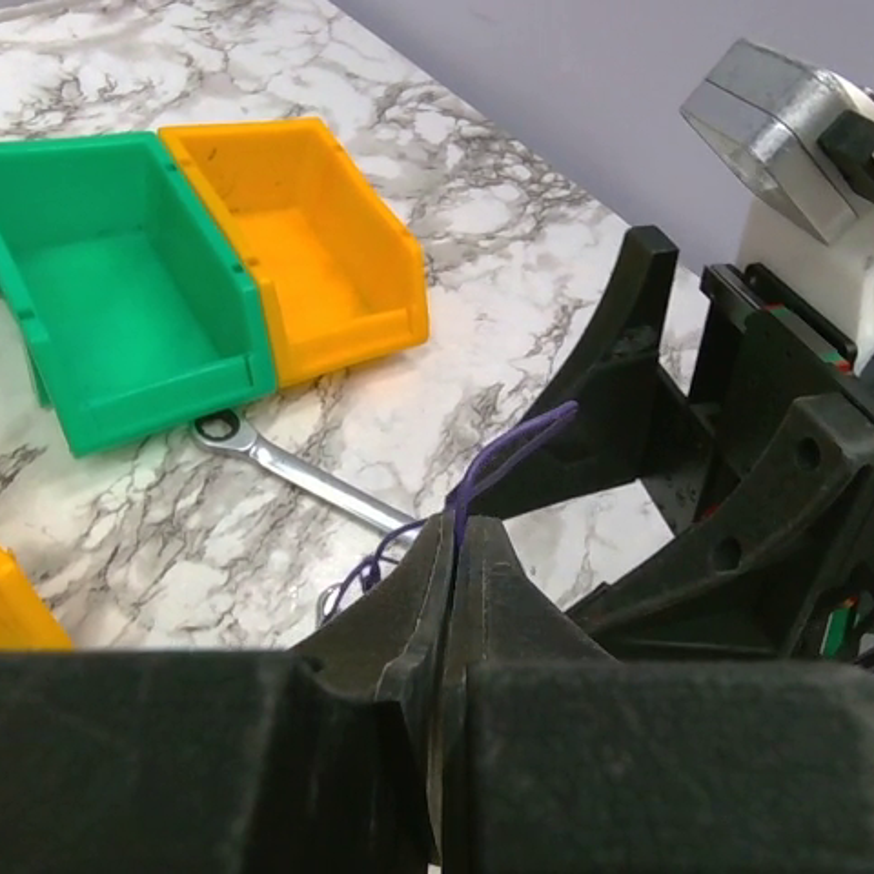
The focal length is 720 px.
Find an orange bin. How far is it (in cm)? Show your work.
Location: (334, 263)
Endpoints: (256, 122), (369, 357)
Span in pixels = √((369 − 256)² + (357 − 122)²) = 261 px
True span ≈ 18.3 cm
Depth = focal length × true span ÷ span in pixels = 720 × 18.3 ÷ 261 = 50.5 cm
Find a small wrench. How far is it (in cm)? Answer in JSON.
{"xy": [224, 432], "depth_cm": 44.3}
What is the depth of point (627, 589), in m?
0.19
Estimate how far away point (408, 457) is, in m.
0.49
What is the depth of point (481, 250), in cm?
63.5
